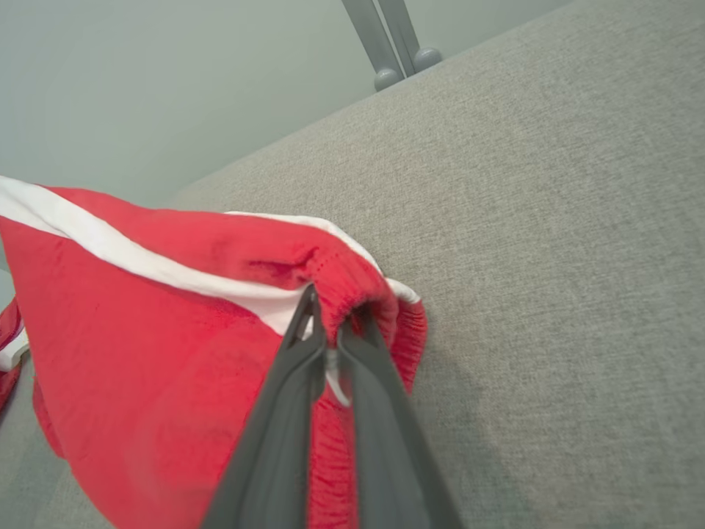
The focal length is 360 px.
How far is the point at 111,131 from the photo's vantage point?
641 mm

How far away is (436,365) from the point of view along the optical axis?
6.29 inches

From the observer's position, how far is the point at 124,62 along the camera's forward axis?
539 mm

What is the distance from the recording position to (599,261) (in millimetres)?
154

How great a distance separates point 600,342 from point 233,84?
2.022ft

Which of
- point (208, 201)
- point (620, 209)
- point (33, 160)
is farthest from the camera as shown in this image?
point (33, 160)

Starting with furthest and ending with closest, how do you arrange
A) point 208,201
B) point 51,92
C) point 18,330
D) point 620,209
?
1. point 51,92
2. point 18,330
3. point 208,201
4. point 620,209

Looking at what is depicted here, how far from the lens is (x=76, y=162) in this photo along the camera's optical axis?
69.6 centimetres

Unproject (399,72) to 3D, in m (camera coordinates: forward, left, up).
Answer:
(0.571, -0.074, 0.301)

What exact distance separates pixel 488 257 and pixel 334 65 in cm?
50.0

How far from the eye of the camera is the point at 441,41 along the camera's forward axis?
53.8 cm

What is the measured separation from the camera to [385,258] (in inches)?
7.88

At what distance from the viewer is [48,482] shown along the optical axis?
23.6 centimetres

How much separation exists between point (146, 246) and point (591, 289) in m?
0.198

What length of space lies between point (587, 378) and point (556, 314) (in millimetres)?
26

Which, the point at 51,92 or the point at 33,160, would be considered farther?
the point at 33,160

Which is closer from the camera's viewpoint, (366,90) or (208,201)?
(208,201)

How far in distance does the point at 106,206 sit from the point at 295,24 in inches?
17.45

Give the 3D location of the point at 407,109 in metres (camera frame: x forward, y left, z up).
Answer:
(0.276, -0.041, 0.117)

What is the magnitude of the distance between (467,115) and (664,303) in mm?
152

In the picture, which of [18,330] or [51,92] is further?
[51,92]

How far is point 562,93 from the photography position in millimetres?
210

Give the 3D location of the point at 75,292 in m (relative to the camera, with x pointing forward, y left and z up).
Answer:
(0.189, 0.157, -0.016)
